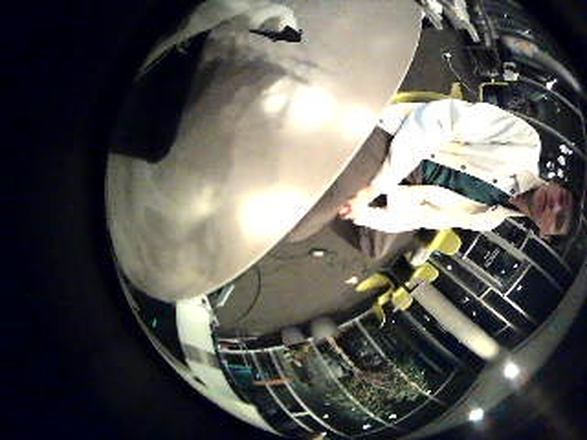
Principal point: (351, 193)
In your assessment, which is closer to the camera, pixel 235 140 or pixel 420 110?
pixel 235 140

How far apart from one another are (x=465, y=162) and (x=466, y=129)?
0.10 m

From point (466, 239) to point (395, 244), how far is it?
2.95 m

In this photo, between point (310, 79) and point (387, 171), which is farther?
point (387, 171)

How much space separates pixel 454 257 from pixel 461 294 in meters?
2.03

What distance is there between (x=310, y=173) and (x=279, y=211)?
47 millimetres

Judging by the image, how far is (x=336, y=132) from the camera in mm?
119

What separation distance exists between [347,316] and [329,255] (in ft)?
9.30

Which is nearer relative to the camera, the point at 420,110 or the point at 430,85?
the point at 420,110

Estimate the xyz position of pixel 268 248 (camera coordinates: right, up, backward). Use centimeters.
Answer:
(-8.9, -5.8, -12.7)

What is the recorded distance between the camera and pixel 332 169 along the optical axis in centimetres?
13.3

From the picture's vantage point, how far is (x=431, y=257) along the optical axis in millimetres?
3117

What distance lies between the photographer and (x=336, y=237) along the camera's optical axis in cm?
130.2

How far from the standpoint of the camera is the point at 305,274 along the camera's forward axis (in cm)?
129.3

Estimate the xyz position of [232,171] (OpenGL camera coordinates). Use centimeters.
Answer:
(-9.3, 1.7, -8.4)

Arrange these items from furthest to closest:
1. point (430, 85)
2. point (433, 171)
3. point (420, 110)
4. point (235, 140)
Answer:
point (430, 85), point (433, 171), point (420, 110), point (235, 140)

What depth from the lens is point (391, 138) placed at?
371 mm

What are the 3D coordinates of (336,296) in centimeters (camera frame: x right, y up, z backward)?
(-25.6, -165.4, -190.2)

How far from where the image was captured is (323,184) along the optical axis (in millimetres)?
134

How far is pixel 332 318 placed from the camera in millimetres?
2383

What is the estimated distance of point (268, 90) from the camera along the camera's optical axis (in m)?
0.07

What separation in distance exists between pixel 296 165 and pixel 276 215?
0.167 feet

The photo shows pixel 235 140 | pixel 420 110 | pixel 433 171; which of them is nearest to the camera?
pixel 235 140
